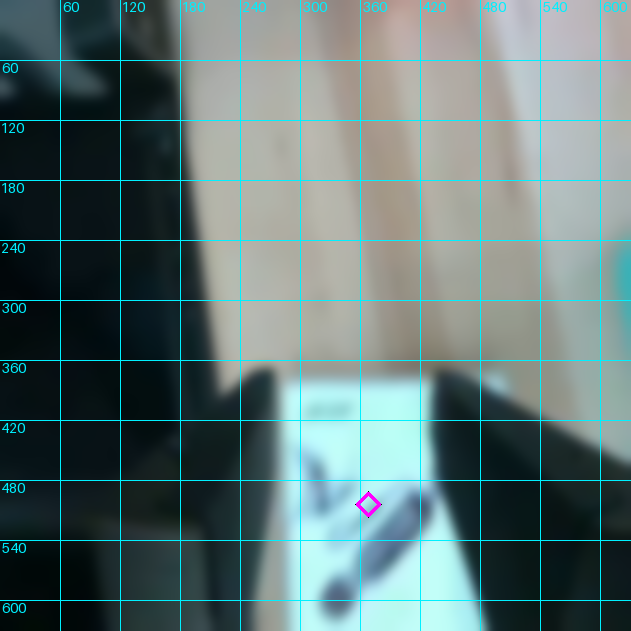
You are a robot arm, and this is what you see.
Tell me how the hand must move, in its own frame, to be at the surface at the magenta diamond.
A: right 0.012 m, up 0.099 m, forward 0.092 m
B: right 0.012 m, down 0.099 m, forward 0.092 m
B
